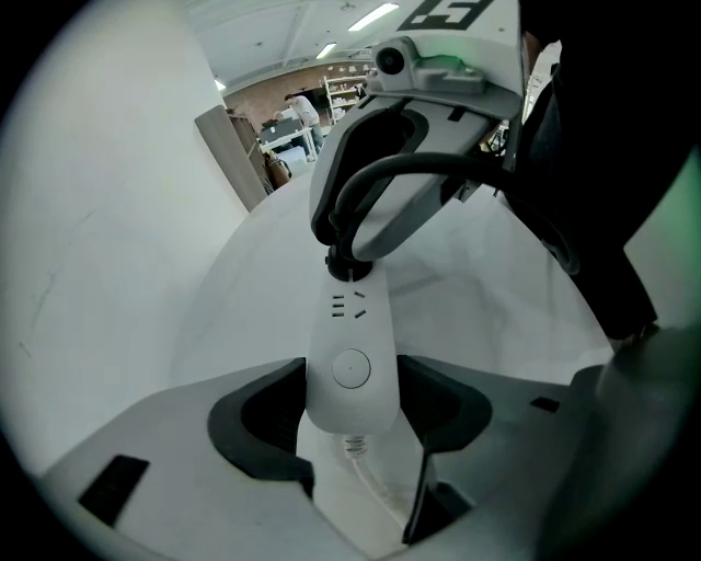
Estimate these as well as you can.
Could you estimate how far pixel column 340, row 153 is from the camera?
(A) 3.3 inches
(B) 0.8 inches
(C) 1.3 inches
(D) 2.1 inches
(A) 3.3 inches
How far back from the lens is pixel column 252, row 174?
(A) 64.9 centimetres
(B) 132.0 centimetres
(A) 64.9 centimetres
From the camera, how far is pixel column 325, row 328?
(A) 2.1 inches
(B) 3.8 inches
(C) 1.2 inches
(B) 3.8 inches
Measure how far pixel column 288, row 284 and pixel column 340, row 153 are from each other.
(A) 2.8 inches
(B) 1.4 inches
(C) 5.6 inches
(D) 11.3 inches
(C) 5.6 inches
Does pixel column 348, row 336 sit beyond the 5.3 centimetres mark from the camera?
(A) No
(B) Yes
(B) Yes
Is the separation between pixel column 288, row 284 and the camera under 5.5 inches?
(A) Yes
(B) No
(B) No
